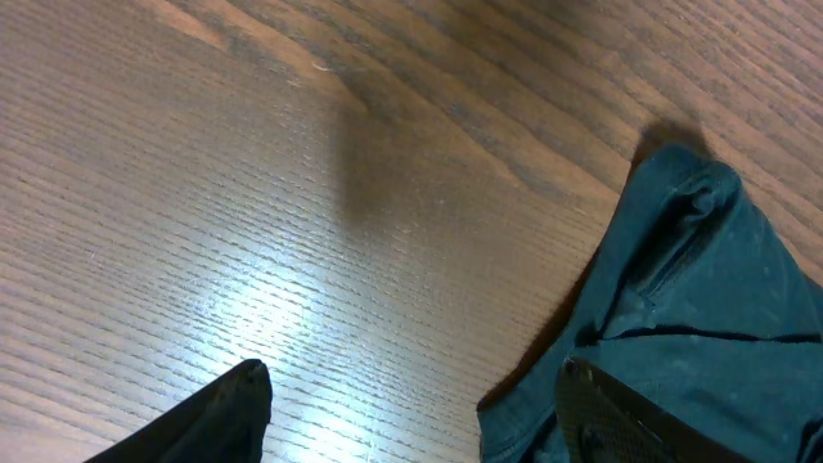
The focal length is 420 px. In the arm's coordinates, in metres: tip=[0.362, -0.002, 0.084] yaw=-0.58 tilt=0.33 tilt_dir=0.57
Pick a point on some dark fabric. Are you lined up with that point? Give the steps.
Dark fabric: pixel (698, 314)
Where the gripper would land: (382, 276)
Offset right in the picture ≈ 0.160 m
Offset up in the picture ≈ -0.024 m
Picture right, in the arm's axes = (cos(yaw), sin(yaw)) = (cos(-0.58), sin(-0.58)) = (0.836, -0.548)
Picture up, in the arm's axes = (-sin(yaw), cos(yaw)) = (0.548, 0.836)
Move = offset right * picture right + offset up * picture up = 0.160 * (0.836, -0.548) + (-0.024) * (0.548, 0.836) = (0.121, -0.108) m
Goal = tip + move = (0.362, -0.002) + (0.121, -0.108) = (0.483, -0.110) m
Length of the move = sqrt(0.121^2 + (-0.108)^2) = 0.162 m
Lined up (within 0.02 m)? 0.162 >= 0.02, so no
